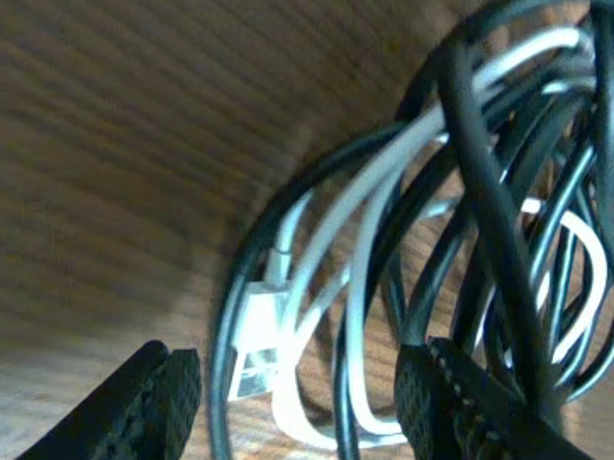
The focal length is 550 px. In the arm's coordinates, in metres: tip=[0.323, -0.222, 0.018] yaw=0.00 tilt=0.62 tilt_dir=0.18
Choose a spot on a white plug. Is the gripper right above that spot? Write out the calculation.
White plug: pixel (255, 367)
Spot straight below the gripper: (228, 312)
Error right in the image ≈ 0.006 m
Error up in the image ≈ -0.015 m
Image right, in the arm's axes = (cos(yaw), sin(yaw)) = (cos(0.00), sin(0.00)) = (1.000, 0.000)
Image up, in the arm's axes = (-sin(yaw), cos(yaw)) = (0.000, 1.000)
Move = error right × image right + error up × image up = 0.006 × (1.000, 0.000) + (-0.015) × (0.000, 1.000) = (0.006, -0.015) m
New position = tip + move = (0.323, -0.222) + (0.006, -0.015) = (0.329, -0.237) m
Length of the move = √(0.006² + (-0.015)²) = 0.016 m
Lined up (within 0.02 m)? 0.016 < 0.02, so yes
